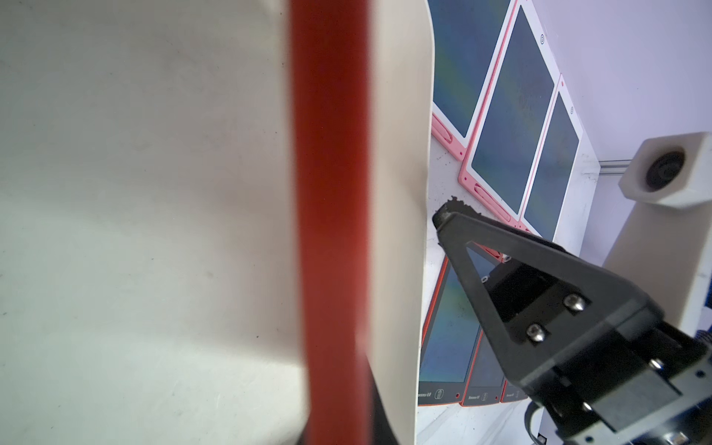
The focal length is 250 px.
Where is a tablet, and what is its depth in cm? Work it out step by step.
Pixel: (498, 164)
Opposite edges: (487, 206), (540, 24)
Span in pixels = √((540 - 487)² + (206 - 24)²) = 190 px
True span ≈ 29.1 cm
Distance from the camera = focal length · true span / span in pixels = 250 · 29.1 / 190 = 38.3 cm
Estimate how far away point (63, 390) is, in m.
0.132
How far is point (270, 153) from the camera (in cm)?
18.1
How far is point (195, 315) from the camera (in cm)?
16.4
